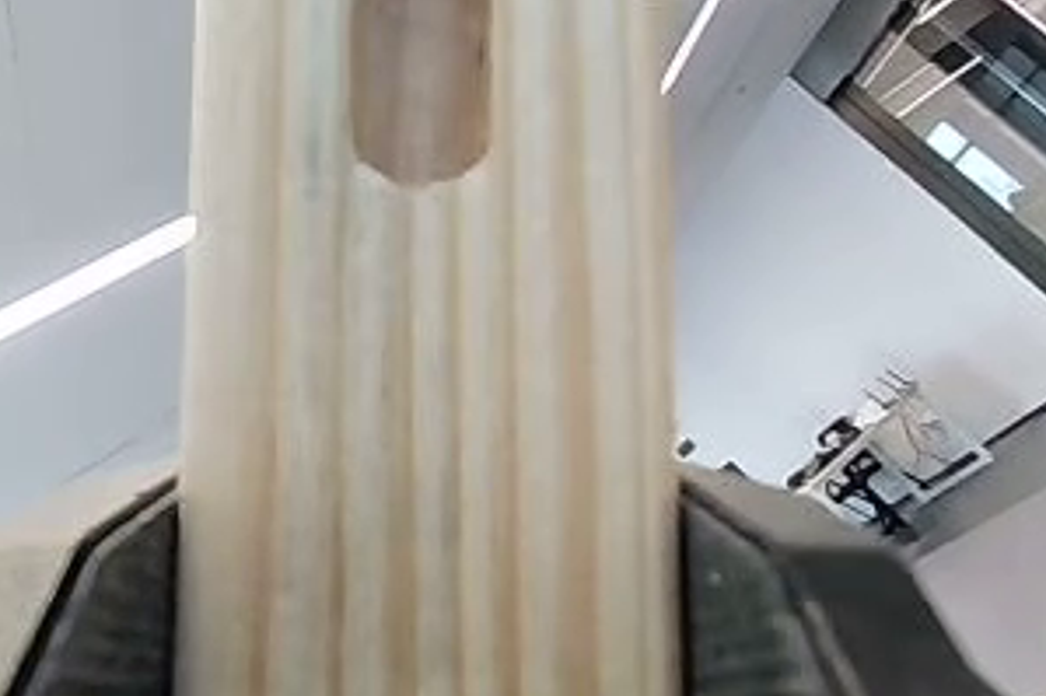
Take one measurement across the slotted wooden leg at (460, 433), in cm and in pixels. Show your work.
Real span ≈ 4.0 cm
Edge pixels: (187, 433), (669, 433)
Apparent span = 669 - 187 = 482 px
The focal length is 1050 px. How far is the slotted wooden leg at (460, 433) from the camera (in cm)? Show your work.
Distance from the camera = focal length · real span / apparent span = 1050 · 4.0 / 482 = 8.7 cm
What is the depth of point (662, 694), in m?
0.083
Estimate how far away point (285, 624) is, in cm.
8.3
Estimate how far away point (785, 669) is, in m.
0.068
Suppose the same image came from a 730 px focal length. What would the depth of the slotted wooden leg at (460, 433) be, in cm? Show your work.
Distance from the camera = focal length · real span / apparent span = 730 · 4.0 / 482 = 6.1 cm
